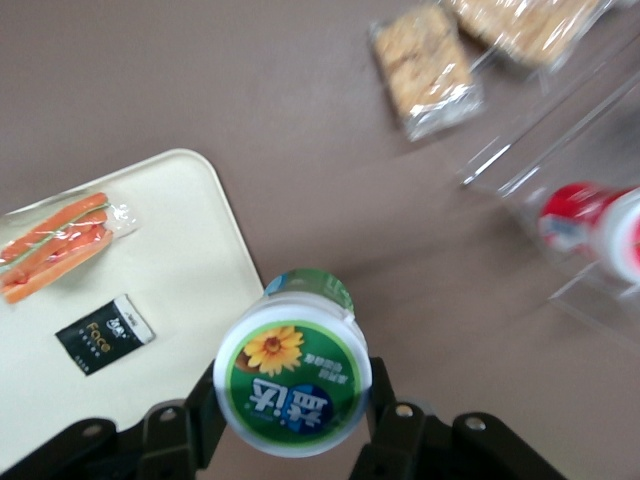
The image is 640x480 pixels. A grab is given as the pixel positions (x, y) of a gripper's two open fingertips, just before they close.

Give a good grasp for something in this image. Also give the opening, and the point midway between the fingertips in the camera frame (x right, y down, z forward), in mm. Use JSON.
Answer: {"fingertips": [[68, 314], [150, 348]], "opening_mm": 90, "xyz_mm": [-223, 94, 397]}

